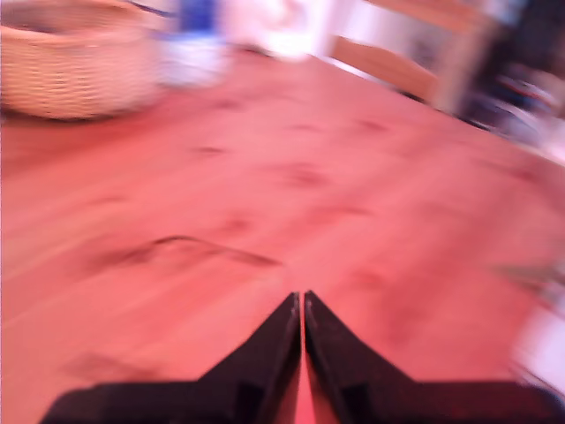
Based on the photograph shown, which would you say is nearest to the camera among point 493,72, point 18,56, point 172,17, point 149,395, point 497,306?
point 149,395

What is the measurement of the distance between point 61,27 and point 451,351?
65.5cm

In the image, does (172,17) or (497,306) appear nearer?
(497,306)

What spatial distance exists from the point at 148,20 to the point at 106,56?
0.281ft

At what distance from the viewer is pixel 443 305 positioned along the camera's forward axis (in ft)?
1.260

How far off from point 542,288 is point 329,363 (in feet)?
1.387

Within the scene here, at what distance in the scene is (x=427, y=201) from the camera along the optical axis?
0.508m

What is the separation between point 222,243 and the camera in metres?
0.403

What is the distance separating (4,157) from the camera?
1.502 feet

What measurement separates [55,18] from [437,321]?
2.095 feet

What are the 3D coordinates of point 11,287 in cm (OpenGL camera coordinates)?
(-23.0, -5.9, -33.3)

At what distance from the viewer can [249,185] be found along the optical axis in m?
0.482

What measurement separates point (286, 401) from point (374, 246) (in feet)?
1.131

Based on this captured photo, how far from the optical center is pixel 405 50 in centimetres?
83.5

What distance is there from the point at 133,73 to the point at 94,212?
22.6 cm

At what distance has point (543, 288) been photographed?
1.377 feet

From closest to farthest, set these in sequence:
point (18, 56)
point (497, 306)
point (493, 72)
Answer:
point (497, 306) → point (18, 56) → point (493, 72)

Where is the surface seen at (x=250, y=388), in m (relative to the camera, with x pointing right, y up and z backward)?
(-0.006, -0.028, -0.065)

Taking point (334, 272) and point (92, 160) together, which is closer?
point (334, 272)

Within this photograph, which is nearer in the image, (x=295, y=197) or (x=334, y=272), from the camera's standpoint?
(x=334, y=272)

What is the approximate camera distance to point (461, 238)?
0.462 metres

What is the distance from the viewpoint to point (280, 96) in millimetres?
679

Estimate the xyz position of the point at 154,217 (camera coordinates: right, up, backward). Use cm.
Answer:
(-14.0, -0.1, -41.8)
